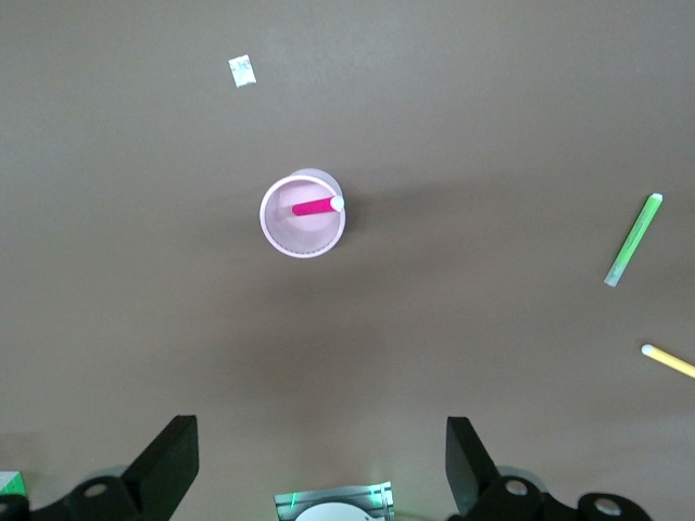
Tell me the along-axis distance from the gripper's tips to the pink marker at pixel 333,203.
Around 27.5 centimeters to go.

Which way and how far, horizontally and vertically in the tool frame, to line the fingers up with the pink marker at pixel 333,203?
Move the gripper 0.7 centimeters left and 10.1 centimeters up.

